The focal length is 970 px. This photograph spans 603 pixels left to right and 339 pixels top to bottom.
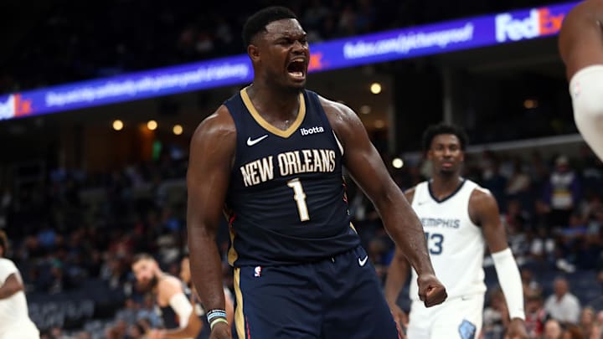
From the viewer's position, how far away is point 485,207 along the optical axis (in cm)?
648

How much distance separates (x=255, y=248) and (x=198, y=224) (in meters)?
0.27

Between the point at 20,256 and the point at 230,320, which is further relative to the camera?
the point at 20,256

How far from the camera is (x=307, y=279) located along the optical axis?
13.5ft

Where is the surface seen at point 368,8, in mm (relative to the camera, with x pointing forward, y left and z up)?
(20312, -1399, 3378)

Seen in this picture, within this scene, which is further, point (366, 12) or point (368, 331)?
point (366, 12)

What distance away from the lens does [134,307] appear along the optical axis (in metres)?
15.9

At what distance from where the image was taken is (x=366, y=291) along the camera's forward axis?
4203 millimetres

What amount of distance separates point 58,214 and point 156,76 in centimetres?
554

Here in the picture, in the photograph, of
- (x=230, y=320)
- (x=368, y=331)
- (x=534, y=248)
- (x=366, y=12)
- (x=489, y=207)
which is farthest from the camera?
(x=366, y=12)

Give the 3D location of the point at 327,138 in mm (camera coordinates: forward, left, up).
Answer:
(4270, -113, 137)

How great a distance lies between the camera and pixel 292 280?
412 centimetres

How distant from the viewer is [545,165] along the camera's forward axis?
55.0 ft

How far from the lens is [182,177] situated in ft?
78.9

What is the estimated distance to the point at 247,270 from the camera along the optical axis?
4.22m

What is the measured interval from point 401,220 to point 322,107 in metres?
0.62

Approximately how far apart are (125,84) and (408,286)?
33.5ft

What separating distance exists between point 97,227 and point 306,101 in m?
19.2

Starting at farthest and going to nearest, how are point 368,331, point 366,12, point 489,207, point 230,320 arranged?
point 366,12
point 230,320
point 489,207
point 368,331

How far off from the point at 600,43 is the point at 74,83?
21079mm

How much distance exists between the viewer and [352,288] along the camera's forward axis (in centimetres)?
416

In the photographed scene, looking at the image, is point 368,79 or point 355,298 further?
point 368,79

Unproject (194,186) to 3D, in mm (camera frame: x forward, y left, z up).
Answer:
(4176, 461, -72)
